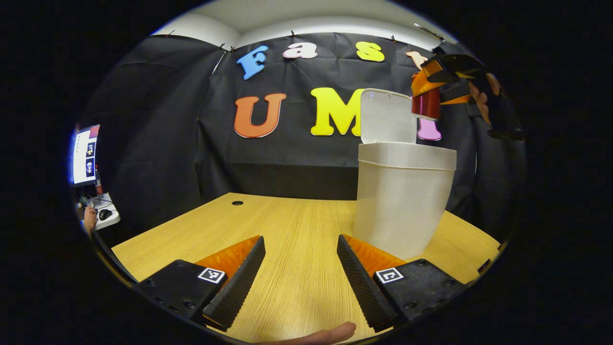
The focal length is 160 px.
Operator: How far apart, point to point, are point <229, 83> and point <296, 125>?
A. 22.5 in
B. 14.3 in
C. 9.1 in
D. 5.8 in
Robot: A
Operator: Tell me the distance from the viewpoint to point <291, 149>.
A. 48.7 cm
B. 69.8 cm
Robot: B
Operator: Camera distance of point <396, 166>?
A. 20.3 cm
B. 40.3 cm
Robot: A
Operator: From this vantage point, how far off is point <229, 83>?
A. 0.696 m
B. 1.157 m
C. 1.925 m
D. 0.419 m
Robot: A
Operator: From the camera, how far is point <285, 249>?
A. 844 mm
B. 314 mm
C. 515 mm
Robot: B
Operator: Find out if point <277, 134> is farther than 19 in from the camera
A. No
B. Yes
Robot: B
